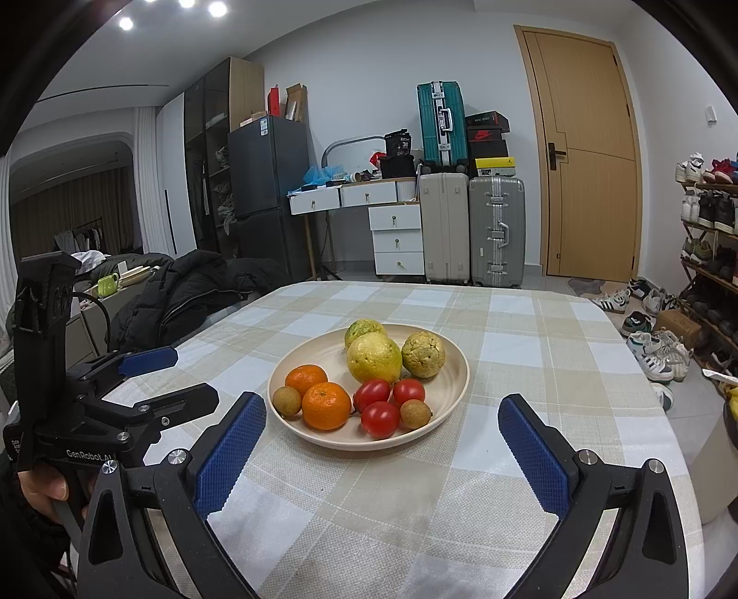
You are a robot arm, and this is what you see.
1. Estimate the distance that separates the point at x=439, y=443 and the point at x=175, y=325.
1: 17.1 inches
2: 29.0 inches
2
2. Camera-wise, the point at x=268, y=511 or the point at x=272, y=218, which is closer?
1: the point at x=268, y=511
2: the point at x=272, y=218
1
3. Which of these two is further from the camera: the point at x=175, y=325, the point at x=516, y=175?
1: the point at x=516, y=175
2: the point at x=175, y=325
1
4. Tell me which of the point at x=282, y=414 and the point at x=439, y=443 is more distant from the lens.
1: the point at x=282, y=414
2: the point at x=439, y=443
1
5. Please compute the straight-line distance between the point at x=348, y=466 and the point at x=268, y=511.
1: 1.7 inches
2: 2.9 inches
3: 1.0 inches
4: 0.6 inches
2
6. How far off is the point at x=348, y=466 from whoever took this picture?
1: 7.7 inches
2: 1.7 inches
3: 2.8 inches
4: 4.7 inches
1
